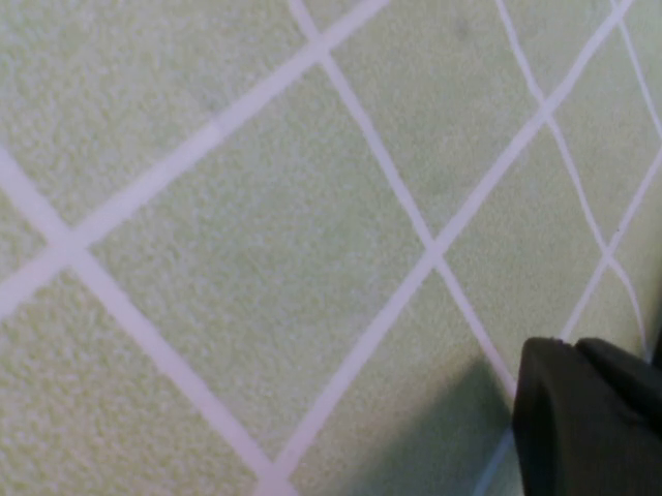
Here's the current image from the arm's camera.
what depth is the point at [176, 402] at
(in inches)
2.9 inches

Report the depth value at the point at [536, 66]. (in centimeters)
12.6 centimeters

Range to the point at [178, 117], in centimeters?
7.5 centimeters

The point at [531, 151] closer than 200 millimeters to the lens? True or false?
true

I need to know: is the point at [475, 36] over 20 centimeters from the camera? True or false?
false

